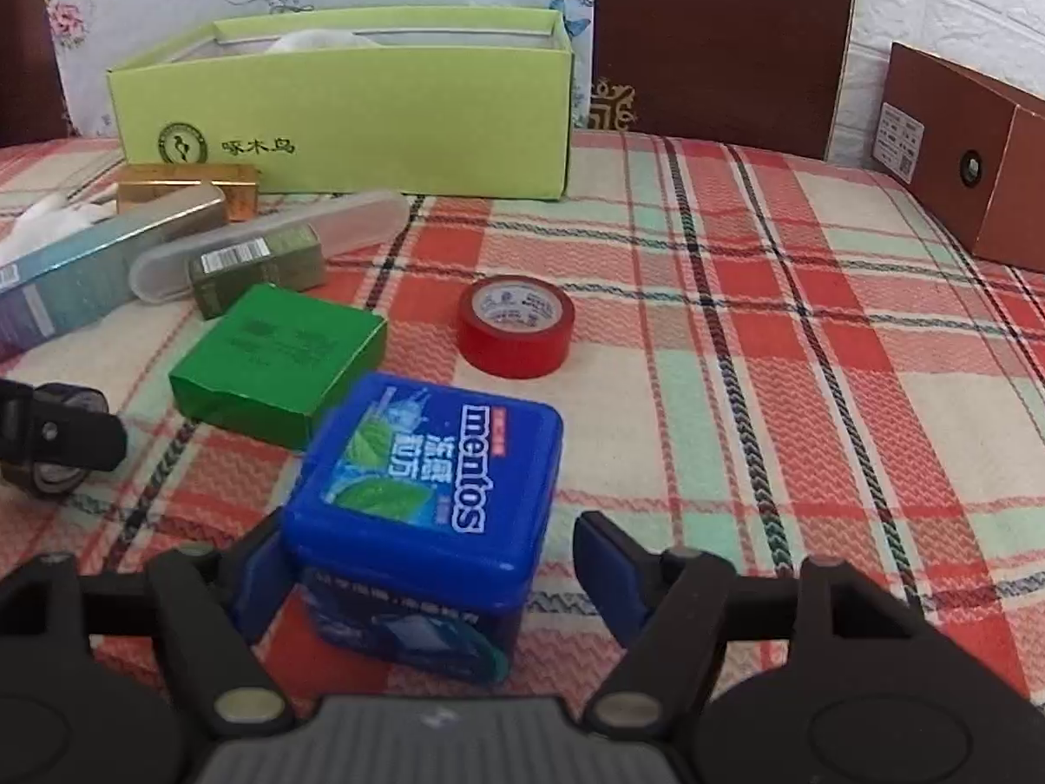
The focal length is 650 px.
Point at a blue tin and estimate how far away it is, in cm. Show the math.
Pixel: (414, 520)
Endpoints: (294, 489), (539, 551)
Span in the image = √((539 - 294)² + (551 - 489)²) = 253 px
True span ≈ 4.8 cm
Distance from the camera = focal length · true span / span in the image = 650 · 4.8 / 253 = 12.3 cm
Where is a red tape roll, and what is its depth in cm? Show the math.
Pixel: (515, 324)
Endpoints: (457, 321), (572, 332)
Span in the image = √((572 - 457)² + (332 - 321)²) = 116 px
True span ≈ 4.4 cm
Distance from the camera = focal length · true span / span in the image = 650 · 4.4 / 116 = 24.7 cm
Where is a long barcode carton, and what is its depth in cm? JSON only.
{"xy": [67, 285], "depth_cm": 26.3}
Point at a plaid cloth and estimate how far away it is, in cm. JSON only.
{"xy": [794, 371], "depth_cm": 24.5}
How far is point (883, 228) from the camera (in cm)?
33.9
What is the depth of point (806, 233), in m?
0.335
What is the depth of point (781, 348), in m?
0.257
